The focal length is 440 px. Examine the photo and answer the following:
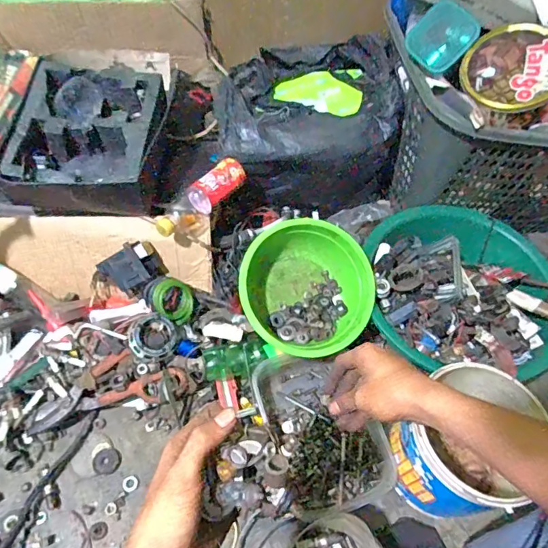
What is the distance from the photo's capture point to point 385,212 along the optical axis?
934mm

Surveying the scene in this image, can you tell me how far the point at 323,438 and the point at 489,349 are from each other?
0.983ft

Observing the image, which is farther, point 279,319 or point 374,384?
point 279,319

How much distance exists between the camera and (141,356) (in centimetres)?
72.2

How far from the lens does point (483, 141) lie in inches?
28.33

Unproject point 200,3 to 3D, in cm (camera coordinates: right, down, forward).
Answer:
(-14.4, -53.0, 86.6)

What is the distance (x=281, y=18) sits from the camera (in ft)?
2.98

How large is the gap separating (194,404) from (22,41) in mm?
772

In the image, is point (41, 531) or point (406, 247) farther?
point (406, 247)

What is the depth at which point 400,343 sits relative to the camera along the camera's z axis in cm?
71.5

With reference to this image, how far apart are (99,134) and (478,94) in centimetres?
61.4

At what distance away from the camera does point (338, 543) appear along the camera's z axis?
0.64 m

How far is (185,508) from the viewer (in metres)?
0.30

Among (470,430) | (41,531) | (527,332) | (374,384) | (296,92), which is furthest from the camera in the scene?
(296,92)

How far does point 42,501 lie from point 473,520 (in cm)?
64.4

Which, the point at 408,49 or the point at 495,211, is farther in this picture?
the point at 495,211

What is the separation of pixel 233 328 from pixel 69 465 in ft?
1.09

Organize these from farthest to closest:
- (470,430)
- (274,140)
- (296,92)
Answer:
(296,92)
(274,140)
(470,430)

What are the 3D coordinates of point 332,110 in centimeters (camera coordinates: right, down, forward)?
(11.4, -32.2, 87.2)

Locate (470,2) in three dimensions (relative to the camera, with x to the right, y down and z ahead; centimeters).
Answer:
(31.0, -42.7, 69.7)

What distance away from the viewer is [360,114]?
0.86 metres

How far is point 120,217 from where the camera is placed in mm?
763

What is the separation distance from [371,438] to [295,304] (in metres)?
0.25
